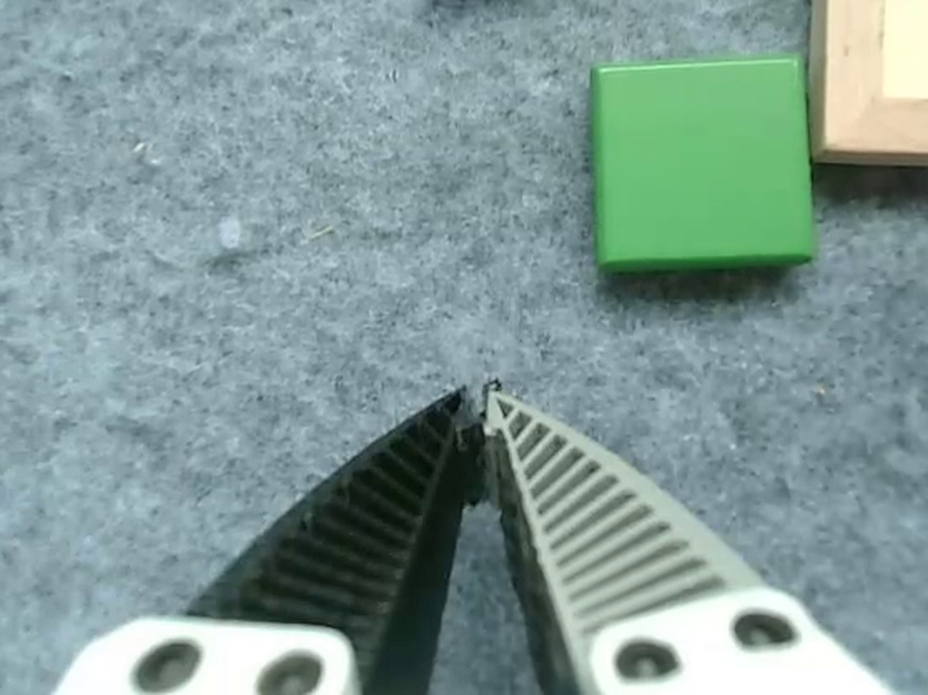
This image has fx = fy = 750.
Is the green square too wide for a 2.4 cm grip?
Yes.
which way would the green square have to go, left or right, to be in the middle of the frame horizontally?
Left.
